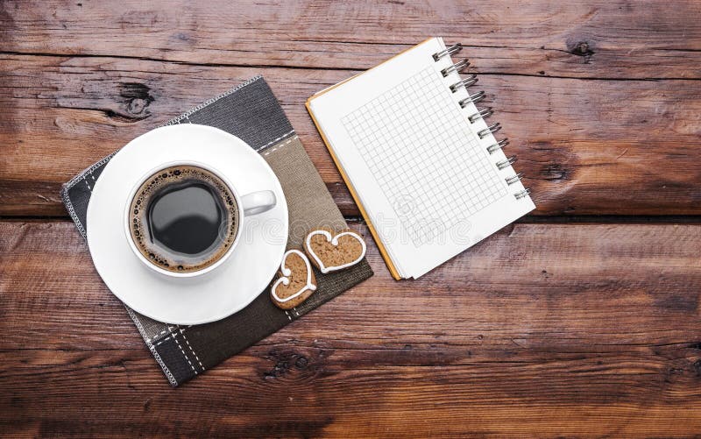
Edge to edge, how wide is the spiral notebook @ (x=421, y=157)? 0.131m
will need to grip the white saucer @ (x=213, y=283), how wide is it 0.147m
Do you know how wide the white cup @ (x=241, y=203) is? 0.074m
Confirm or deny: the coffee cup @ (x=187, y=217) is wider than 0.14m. no
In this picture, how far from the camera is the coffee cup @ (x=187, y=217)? 0.521m
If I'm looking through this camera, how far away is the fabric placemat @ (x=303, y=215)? 0.575m
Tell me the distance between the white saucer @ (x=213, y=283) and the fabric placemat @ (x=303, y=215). 0.093m
